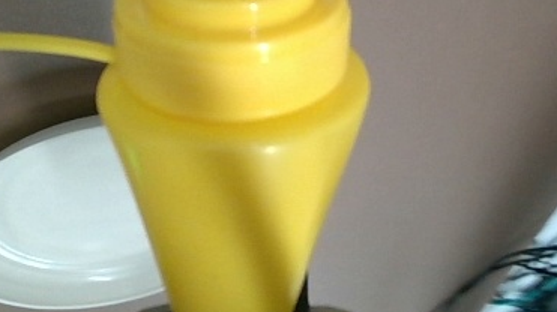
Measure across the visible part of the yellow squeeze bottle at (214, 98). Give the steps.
Physical size ≈ 4.5 cm
Opposite edges: (108, 66), (353, 141)
Apparent size = √((353 - 108)² + (141 - 66)²) = 256 px
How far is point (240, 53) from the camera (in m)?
0.09
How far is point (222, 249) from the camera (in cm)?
10.0
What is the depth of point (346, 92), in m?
0.11
